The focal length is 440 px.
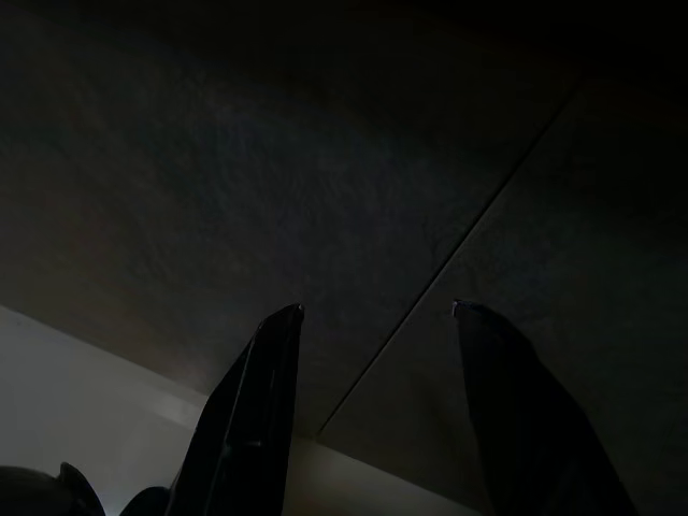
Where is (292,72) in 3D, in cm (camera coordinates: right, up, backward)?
(-1.6, 5.7, -14.2)

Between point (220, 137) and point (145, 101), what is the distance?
0.035 m

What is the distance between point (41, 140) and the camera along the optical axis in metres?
0.243

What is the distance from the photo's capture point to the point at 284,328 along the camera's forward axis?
91 mm

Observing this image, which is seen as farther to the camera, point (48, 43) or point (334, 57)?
point (48, 43)

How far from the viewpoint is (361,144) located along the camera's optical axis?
0.506 ft

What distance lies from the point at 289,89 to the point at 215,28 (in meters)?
0.030

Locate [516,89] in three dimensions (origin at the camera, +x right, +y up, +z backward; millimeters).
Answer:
(47, 43, -118)

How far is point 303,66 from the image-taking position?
0.455ft

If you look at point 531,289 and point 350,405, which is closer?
point 531,289

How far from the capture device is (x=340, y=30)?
0.410 feet

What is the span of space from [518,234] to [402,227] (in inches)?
1.79

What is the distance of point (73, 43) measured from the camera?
17.0cm

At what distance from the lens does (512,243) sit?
0.165m

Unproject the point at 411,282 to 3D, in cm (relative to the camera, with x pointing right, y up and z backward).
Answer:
(3.3, -1.6, -21.3)

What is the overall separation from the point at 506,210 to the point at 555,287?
0.047 m

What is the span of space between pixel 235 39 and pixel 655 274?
0.162 metres

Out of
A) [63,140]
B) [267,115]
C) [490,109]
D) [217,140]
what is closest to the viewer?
[490,109]

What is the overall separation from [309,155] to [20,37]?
0.129 meters

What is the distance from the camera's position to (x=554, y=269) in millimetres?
168

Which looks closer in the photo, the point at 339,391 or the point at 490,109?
the point at 490,109

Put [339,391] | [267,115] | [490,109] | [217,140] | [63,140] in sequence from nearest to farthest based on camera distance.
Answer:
[490,109], [267,115], [217,140], [63,140], [339,391]

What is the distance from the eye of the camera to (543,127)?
124 mm
